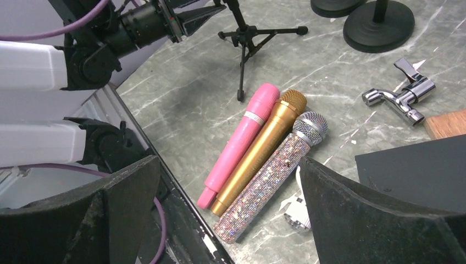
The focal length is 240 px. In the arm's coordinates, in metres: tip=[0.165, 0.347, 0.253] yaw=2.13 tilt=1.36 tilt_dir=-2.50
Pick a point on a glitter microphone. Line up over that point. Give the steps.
Glitter microphone: at (275, 176)
Spot straight below the gripper: (289, 210)
Gap right in the image ≈ -0.014 m
Gap up in the image ≈ 0.047 m
Image right, in the arm's axes = (cos(yaw), sin(yaw)) = (cos(2.13), sin(2.13)) = (-0.531, 0.848)
Image up, in the arm's axes = (-sin(yaw), cos(yaw)) = (-0.848, -0.531)
Move = gap right · image right + gap up · image up = -0.014 · (-0.531, 0.848) + 0.047 · (-0.848, -0.531) = (-0.032, -0.037) m
Target = tip + move = (0.165, 0.347) + (-0.032, -0.037) = (0.133, 0.310) m
Distance to move = √((-0.032)² + (-0.037)²) = 0.049 m
Lined up before moving (within 0.02 m)? 0.049 ≥ 0.02, so no
